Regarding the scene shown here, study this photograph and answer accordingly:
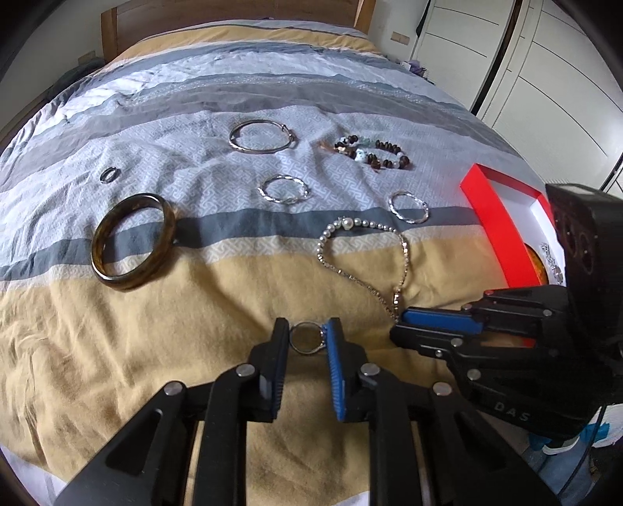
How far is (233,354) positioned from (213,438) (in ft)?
0.207

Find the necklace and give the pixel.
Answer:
[362,256]

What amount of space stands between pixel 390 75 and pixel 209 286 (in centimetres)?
84.3

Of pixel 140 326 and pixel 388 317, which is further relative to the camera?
pixel 388 317

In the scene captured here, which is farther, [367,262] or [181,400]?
[367,262]

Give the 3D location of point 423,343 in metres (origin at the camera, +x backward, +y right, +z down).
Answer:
(-0.122, 0.067, 0.047)

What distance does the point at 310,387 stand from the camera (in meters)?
0.108

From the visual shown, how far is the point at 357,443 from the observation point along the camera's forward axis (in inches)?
3.78

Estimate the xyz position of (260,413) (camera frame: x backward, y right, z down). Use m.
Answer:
(-0.066, -0.016, 0.050)

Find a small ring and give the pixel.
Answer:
(307, 338)

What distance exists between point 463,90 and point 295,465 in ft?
6.182

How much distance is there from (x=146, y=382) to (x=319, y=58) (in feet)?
2.745

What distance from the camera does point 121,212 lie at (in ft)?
0.467

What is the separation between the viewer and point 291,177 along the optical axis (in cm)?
19.4

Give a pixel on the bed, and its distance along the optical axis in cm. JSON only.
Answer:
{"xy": [156, 311], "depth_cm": 11.2}

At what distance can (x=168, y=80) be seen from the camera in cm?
34.5

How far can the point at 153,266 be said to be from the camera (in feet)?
0.414

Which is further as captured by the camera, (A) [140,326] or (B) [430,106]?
(B) [430,106]

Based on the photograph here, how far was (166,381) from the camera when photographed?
9.6 cm

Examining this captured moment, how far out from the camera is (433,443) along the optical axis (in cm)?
4.9
